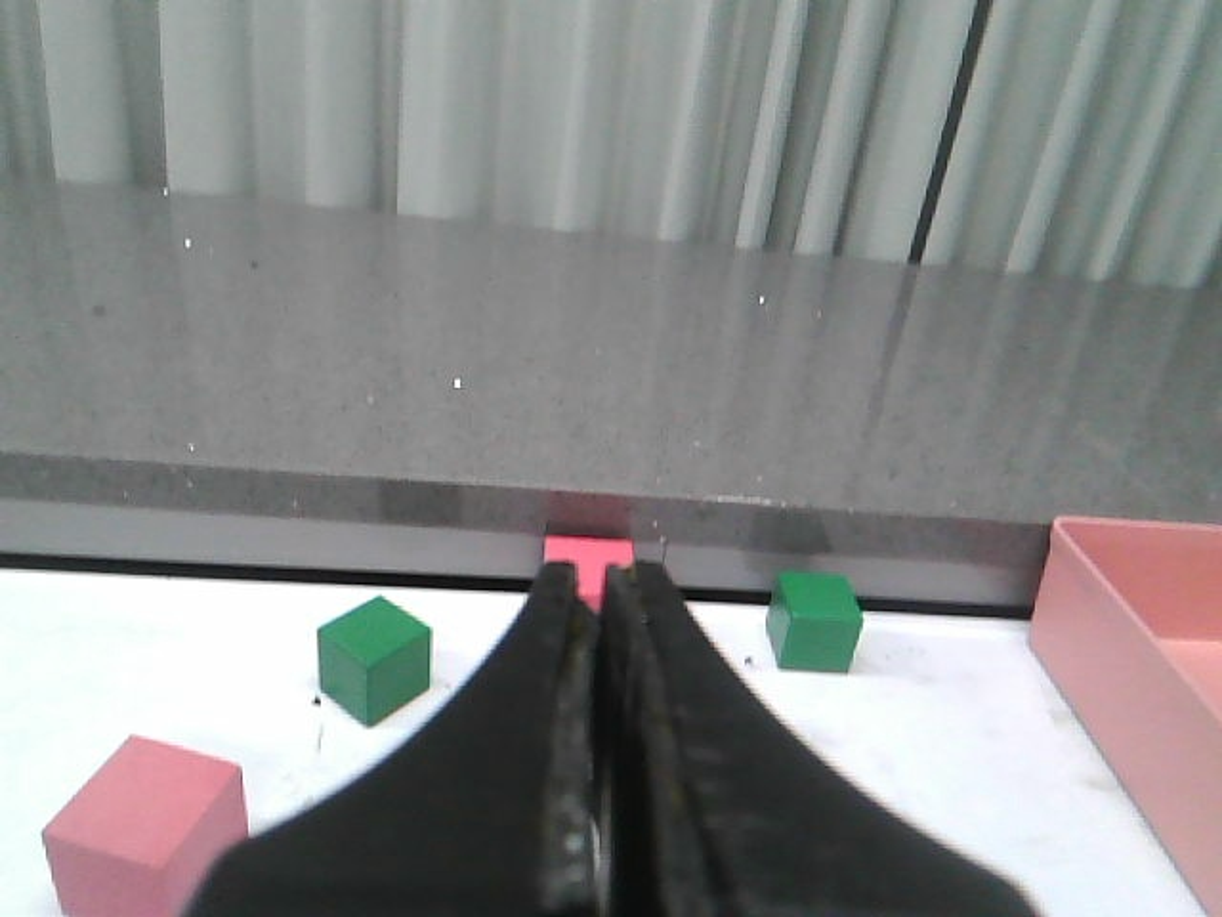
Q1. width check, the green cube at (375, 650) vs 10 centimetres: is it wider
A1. No.

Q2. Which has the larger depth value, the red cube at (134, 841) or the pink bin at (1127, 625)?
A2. pink bin

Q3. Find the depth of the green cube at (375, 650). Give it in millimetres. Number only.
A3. 536

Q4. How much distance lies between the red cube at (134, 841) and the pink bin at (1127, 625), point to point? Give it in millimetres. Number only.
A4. 537

